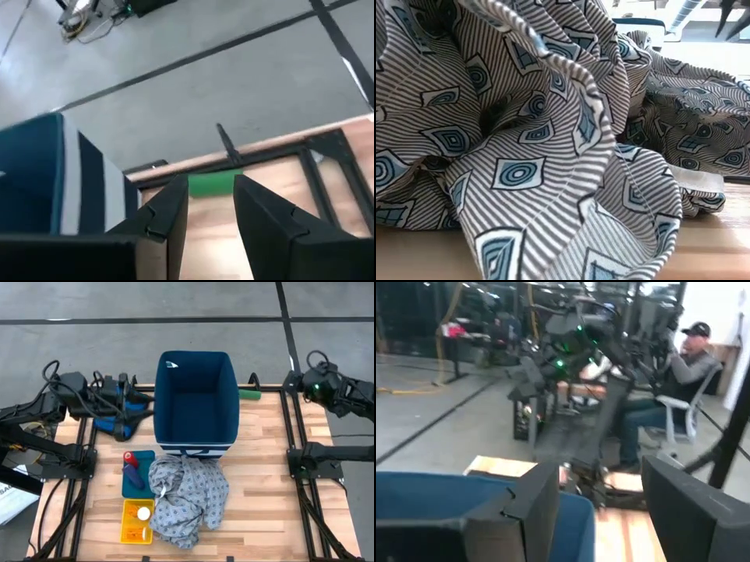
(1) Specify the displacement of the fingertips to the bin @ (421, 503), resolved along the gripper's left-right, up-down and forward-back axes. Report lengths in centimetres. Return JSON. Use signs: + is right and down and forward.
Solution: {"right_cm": -27.8, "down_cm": 21.8, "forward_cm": 25.7}
